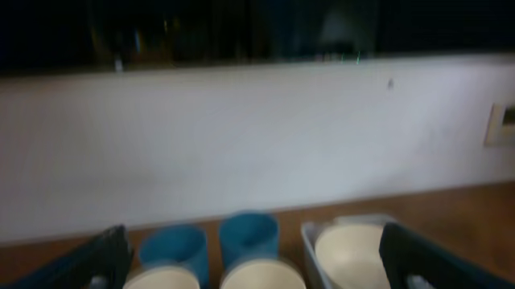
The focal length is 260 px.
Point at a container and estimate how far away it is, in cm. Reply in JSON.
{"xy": [249, 229], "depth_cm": 42.8}
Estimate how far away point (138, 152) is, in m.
0.585
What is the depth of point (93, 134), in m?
0.555
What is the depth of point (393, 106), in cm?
63.8
